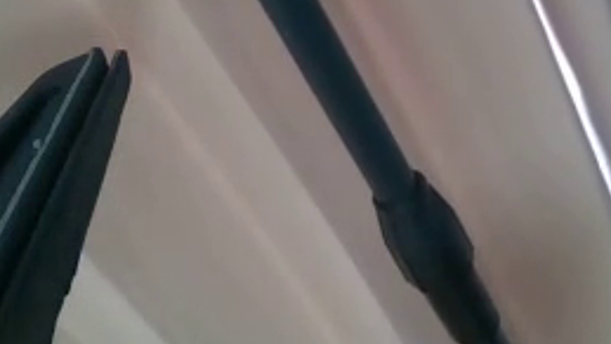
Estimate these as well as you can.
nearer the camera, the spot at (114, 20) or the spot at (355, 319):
spot at (114, 20)
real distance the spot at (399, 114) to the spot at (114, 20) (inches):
8
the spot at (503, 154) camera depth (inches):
21
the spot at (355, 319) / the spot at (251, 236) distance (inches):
5
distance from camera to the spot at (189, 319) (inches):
23
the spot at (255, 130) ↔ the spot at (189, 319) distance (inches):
7
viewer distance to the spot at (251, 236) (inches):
22
